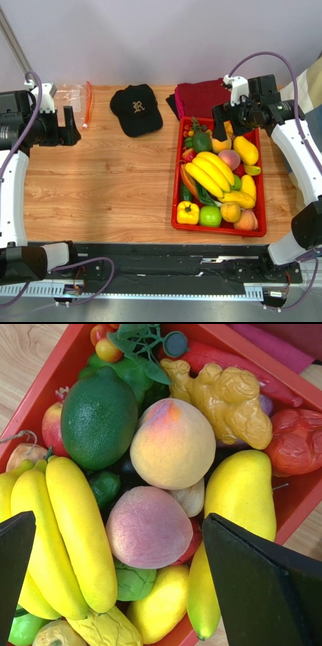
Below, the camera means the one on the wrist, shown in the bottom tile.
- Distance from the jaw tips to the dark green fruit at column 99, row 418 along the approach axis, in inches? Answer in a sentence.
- The dark green fruit at column 99, row 418 lies ahead of the gripper tips, along the gripper axis, by 4.1 in.
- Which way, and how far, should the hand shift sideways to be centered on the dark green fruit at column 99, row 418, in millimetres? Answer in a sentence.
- To line the gripper up with the dark green fruit at column 99, row 418, it needs to move 14 mm left.
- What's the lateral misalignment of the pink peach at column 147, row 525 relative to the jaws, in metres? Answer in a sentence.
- The side offset from the fingertips to the pink peach at column 147, row 525 works out to 0.025 m right.
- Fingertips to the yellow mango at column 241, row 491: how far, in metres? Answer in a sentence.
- The yellow mango at column 241, row 491 is located 0.152 m from the end effector's fingertips.
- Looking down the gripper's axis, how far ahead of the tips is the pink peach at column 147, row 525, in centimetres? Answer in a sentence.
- In the gripper's forward direction, the gap from the tips to the pink peach at column 147, row 525 measures 4.4 cm.
